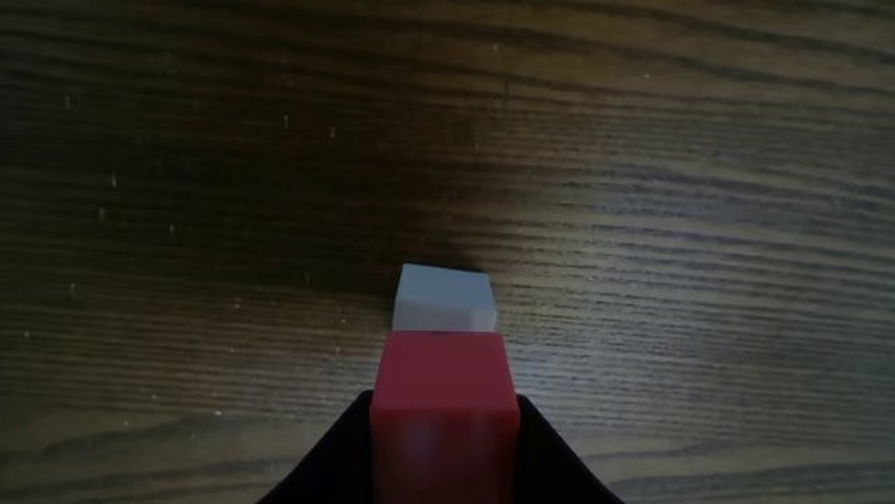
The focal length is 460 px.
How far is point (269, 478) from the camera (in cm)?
6.4
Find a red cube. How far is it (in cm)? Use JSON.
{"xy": [441, 377], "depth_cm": 8.8}
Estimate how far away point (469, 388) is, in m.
0.085
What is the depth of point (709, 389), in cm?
15.0
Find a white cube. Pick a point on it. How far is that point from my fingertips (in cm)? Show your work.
Where the fingertips would meet: pixel (438, 421), depth: about 9.6 cm
White cube: pixel (446, 300), depth: about 11.9 cm
Forward = object depth - fingertip depth = 11.9 - 9.6 = 2.3 cm
Right of the fingertips: about 0.2 cm
Down from the fingertips: about -2.3 cm
Total distance = sqrt(forward^2 + right^2 + down^2) = sqrt(2.3^2 + 0.2^2 + (-2.3)^2) = 3.3 cm
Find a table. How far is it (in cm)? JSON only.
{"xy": [699, 210], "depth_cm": 13.3}
